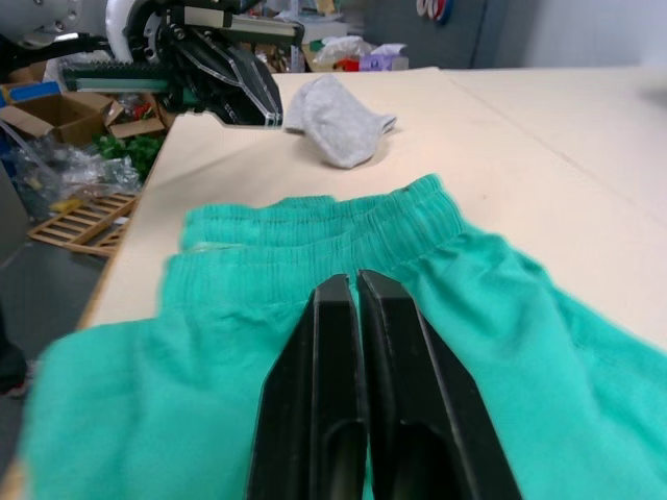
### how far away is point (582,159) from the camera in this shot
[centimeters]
~34.5 cm

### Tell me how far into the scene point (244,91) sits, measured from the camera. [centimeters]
~17.3 cm

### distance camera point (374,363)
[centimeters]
~6.6 cm

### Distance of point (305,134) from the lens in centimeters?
~37.8 cm

